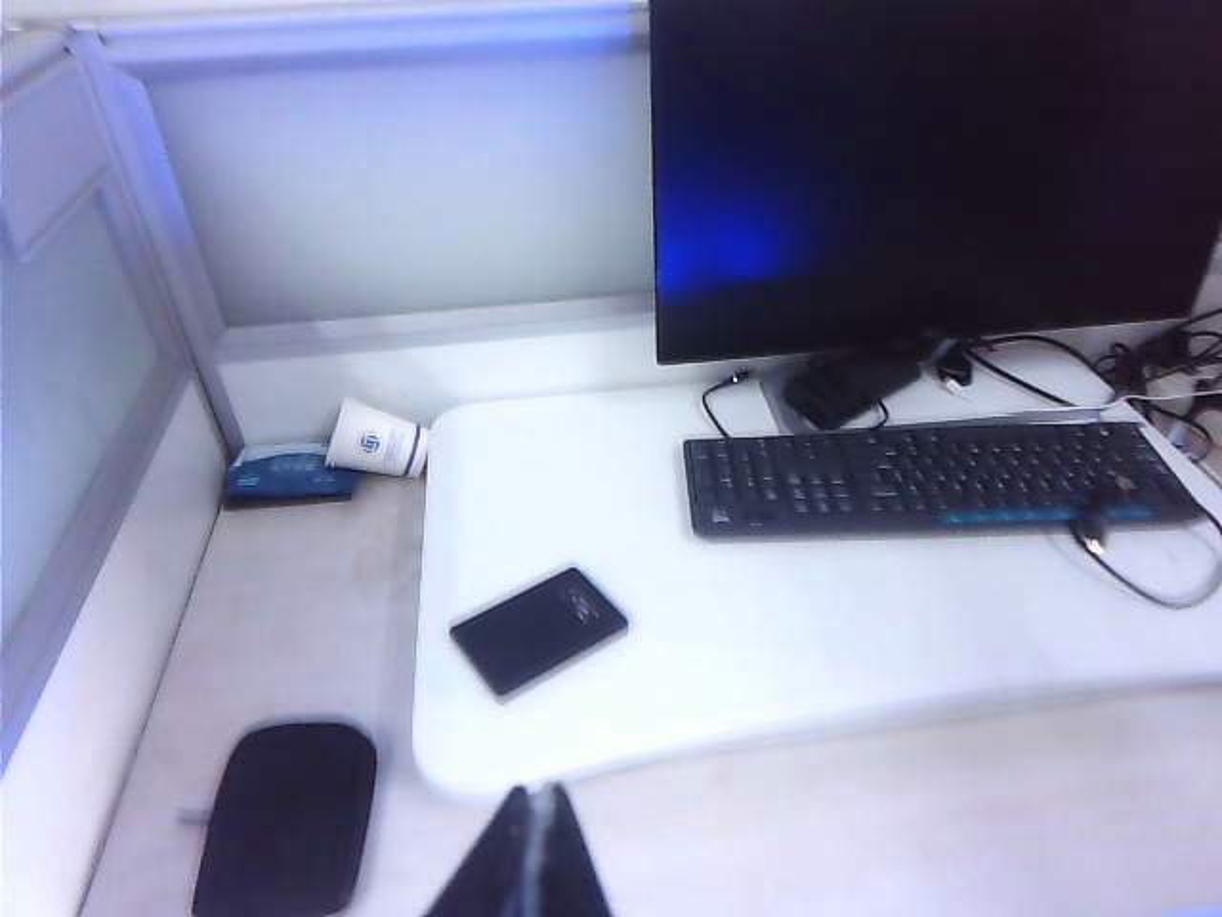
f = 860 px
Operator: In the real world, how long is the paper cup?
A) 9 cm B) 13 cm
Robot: A
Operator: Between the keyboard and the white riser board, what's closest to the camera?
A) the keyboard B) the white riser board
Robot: B
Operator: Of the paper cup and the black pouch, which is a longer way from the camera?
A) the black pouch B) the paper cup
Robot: B
